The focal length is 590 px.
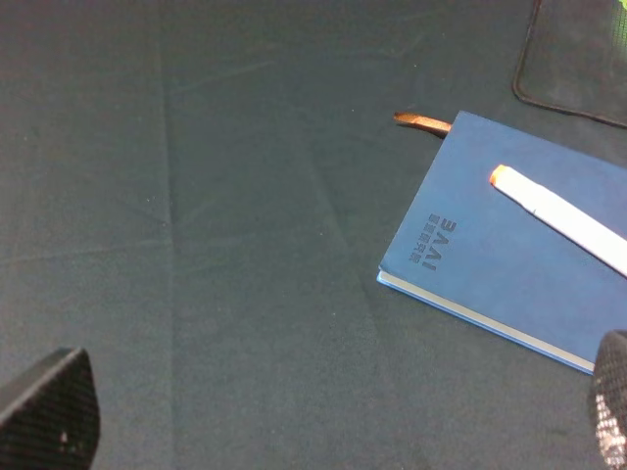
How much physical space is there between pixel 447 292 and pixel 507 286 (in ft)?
0.125

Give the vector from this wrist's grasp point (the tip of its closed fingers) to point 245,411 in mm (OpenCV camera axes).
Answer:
(-46, 71, 224)

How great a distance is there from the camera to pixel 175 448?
338 millimetres

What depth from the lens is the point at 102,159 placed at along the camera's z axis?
17.47 inches

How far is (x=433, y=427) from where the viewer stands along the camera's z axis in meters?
0.343

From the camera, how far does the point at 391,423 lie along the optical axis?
0.344 meters

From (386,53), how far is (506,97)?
0.347 feet

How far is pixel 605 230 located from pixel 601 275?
0.029 meters

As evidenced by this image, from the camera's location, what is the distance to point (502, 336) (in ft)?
1.213

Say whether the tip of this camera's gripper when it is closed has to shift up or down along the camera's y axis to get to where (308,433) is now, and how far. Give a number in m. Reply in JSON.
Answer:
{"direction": "down", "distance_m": 0.081}

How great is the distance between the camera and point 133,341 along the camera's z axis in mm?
370

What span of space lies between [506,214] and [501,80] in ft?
0.476

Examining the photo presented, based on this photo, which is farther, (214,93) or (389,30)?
(389,30)

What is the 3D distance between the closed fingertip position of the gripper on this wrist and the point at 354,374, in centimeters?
24.1

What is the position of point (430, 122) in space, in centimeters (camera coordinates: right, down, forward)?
(8.4, -8.7, 45.0)

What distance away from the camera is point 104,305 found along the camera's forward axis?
15.04 inches

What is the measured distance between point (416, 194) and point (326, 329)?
0.122 meters

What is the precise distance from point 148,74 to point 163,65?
0.016 meters

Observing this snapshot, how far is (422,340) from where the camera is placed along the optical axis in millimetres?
370

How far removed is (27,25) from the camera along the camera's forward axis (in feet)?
1.699

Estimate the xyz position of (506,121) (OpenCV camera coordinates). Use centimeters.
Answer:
(14.5, -9.0, 46.2)

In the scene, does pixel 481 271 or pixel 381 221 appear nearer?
pixel 481 271

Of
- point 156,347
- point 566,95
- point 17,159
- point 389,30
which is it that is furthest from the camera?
point 389,30

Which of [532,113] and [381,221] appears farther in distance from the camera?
[532,113]

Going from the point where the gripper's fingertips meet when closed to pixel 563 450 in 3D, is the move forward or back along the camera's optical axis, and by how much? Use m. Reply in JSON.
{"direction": "back", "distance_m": 0.018}

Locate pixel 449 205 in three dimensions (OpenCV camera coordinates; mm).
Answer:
(88, -23, 401)

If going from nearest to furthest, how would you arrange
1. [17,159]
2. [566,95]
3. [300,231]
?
1. [300,231]
2. [17,159]
3. [566,95]
